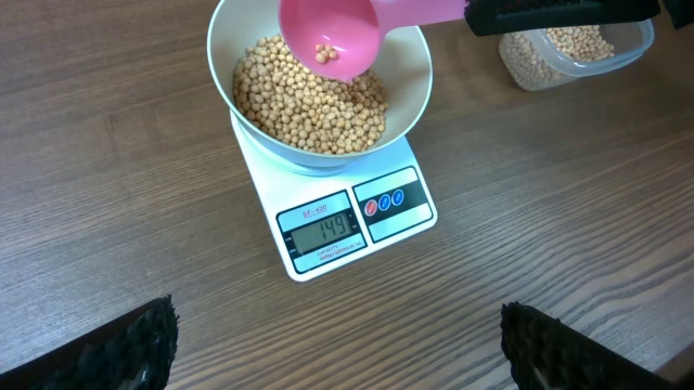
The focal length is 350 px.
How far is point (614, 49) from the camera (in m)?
0.430
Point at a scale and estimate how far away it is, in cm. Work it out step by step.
Position in the image: (345, 210)
Edges: (260, 199), (405, 142)
Span in the image = sqrt((405 - 260)**2 + (199 - 142)**2) = 156 px
Physical span ~ 14.8 cm
Distance from the camera = focal length * physical span / span in the image = 350 * 14.8 / 156 = 33.2 cm
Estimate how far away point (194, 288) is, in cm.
29.0
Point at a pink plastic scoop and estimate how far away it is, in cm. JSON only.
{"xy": [345, 23], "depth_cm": 23.1}
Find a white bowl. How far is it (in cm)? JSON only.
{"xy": [244, 20], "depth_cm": 27.8}
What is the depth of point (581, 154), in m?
0.422
